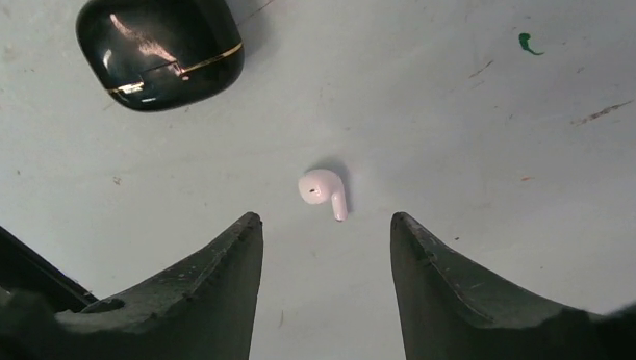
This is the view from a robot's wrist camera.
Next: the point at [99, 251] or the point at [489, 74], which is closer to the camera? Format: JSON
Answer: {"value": "point at [489, 74]"}
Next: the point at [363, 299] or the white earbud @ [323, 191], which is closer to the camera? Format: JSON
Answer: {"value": "white earbud @ [323, 191]"}
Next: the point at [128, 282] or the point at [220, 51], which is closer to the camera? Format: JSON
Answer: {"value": "point at [220, 51]"}
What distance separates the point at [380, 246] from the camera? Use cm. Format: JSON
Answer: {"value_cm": 22.5}
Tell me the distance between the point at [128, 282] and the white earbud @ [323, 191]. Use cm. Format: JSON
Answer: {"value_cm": 12.6}
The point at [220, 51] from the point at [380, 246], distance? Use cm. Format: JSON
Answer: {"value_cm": 12.5}
